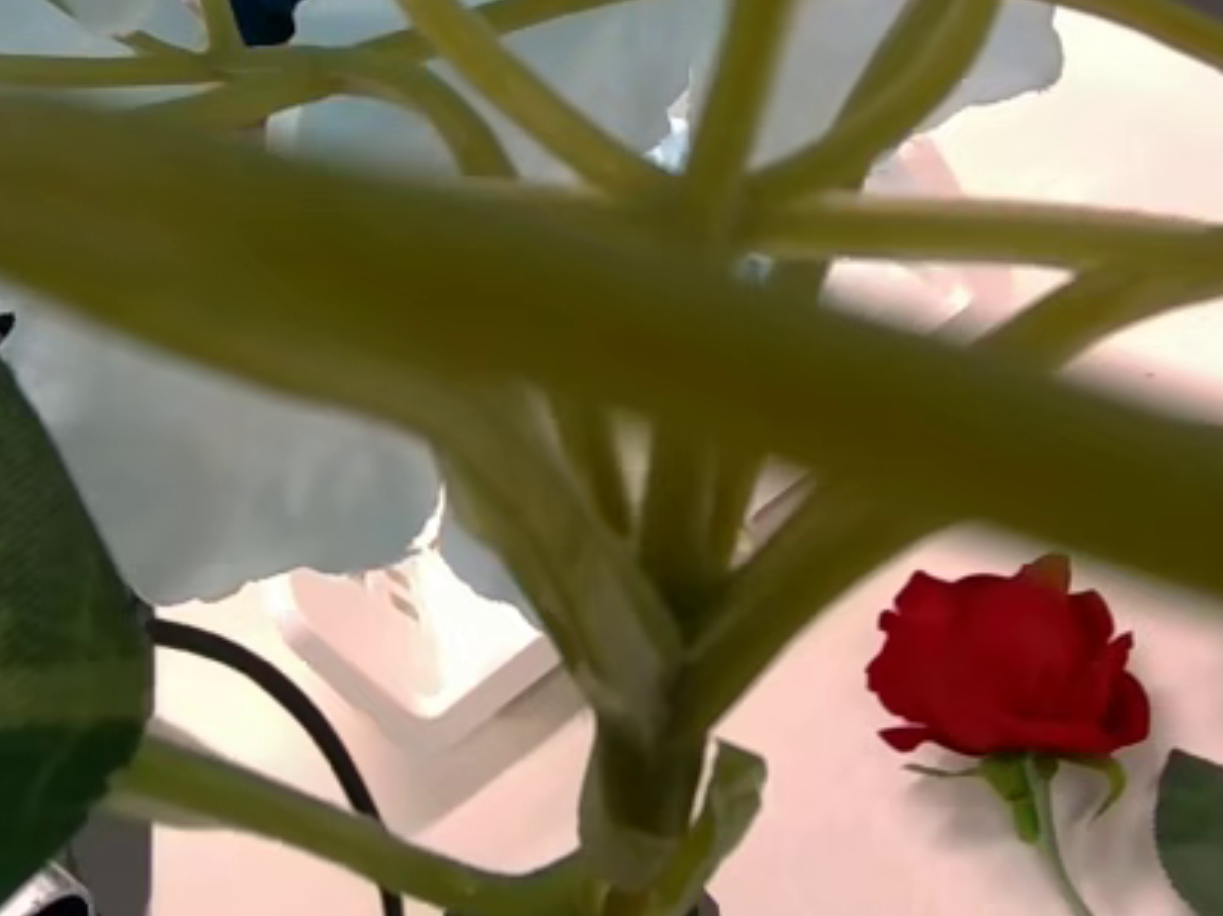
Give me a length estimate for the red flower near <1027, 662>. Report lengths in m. 0.08 m
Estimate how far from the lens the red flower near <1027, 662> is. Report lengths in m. 0.39 m
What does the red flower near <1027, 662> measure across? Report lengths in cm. 6 cm
